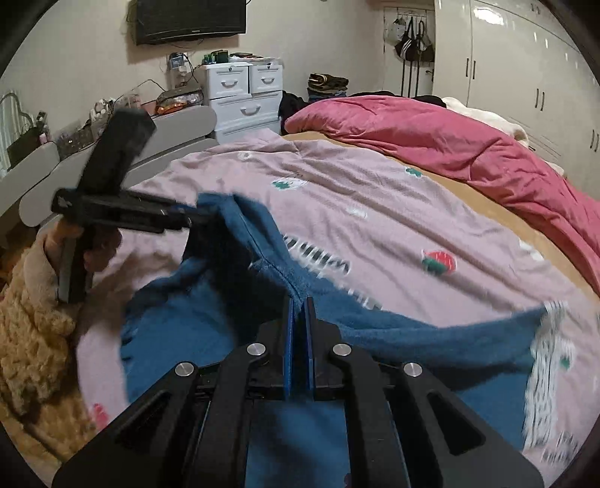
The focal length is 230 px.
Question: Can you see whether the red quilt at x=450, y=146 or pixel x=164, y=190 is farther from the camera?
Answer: the red quilt at x=450, y=146

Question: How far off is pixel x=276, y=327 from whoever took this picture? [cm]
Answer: 9.3 centimeters

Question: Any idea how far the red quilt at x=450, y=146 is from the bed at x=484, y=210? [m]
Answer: 0.220 meters

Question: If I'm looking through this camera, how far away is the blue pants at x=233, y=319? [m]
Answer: 0.200 meters

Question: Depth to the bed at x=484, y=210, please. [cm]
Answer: 41.9 centimeters

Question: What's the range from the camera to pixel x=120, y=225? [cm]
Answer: 13.6 centimeters

